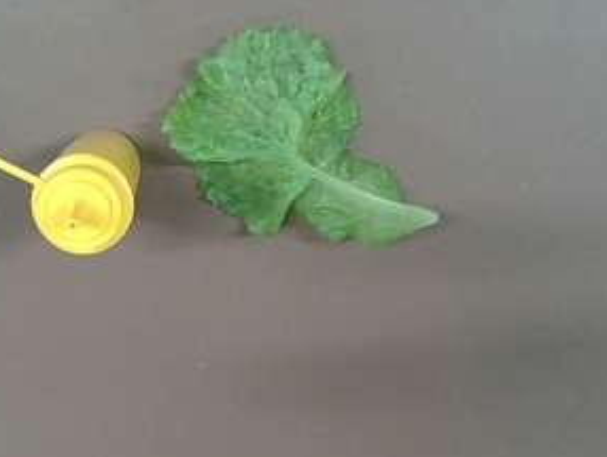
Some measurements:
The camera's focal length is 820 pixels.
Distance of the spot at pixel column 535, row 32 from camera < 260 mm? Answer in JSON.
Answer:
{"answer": false}
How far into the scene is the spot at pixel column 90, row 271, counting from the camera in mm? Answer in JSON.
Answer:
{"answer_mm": 524}
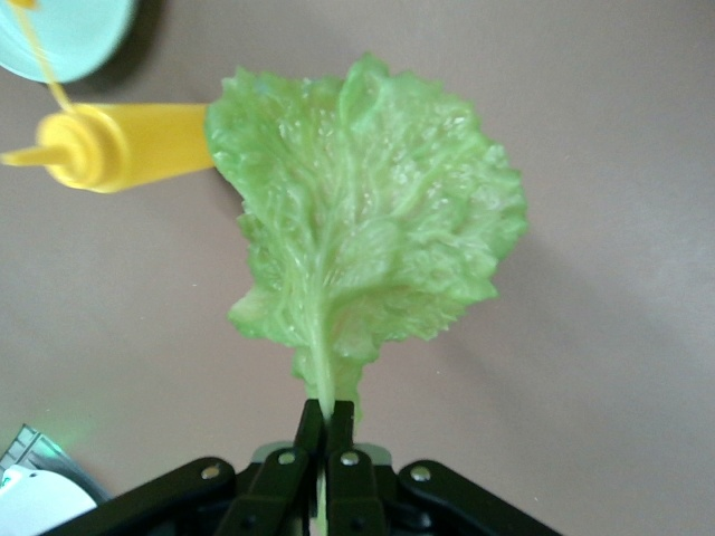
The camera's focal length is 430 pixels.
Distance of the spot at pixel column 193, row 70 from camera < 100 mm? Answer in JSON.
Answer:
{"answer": false}
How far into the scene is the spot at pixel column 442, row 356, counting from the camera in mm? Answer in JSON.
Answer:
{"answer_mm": 369}
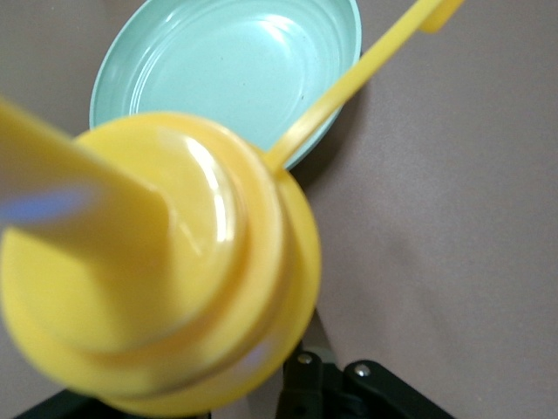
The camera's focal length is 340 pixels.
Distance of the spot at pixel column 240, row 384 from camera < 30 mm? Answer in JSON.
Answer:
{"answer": false}
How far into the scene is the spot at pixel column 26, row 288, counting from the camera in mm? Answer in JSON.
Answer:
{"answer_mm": 62}
